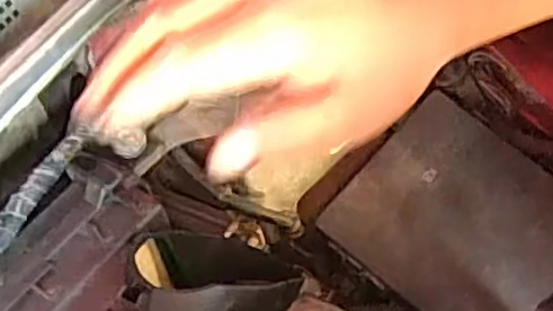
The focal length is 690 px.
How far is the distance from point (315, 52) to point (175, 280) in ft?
0.774

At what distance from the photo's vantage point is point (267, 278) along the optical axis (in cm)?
50.0

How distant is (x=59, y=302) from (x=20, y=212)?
0.058 metres

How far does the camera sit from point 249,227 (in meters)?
0.519

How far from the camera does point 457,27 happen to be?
1.087ft

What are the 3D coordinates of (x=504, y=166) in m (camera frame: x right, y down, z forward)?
(0.173, 0.008, 0.509)

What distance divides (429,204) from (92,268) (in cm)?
23.9

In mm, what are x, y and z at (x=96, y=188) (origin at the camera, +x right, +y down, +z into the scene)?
(-102, 20, 426)

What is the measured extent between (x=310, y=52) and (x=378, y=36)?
0.108ft

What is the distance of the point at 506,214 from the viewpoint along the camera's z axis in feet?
1.622

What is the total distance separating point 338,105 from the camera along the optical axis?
0.320 m

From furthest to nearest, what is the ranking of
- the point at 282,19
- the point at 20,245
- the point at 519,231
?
the point at 519,231 → the point at 20,245 → the point at 282,19

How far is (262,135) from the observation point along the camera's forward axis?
12.77 inches

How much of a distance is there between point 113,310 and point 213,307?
0.175 ft

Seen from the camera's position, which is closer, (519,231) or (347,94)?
(347,94)

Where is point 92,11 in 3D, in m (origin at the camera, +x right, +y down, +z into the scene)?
(-0.097, -0.077, 0.408)

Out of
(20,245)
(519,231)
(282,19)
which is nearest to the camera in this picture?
(282,19)

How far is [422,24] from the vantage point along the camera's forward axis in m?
0.324

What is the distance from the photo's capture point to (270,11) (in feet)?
1.001

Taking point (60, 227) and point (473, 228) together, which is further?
point (473, 228)

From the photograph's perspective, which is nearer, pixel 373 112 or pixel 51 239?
pixel 373 112

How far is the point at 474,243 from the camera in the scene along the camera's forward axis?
48.9 cm
